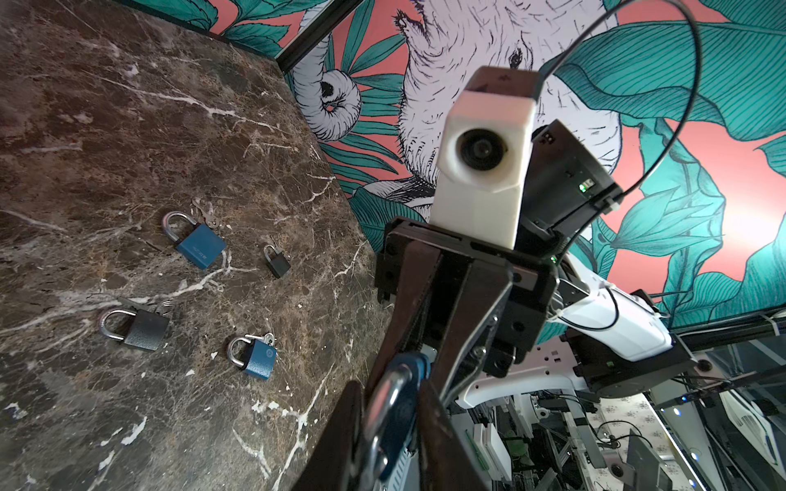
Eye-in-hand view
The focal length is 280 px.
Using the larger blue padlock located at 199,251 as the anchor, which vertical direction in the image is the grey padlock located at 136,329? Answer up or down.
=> Down.
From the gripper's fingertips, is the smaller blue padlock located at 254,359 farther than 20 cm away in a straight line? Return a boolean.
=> True
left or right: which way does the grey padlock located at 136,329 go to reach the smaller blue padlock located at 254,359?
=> Right.
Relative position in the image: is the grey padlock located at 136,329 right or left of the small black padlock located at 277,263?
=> Left.
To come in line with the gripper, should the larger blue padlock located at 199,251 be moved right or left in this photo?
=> Right.
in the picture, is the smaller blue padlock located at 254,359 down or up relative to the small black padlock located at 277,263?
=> Down.
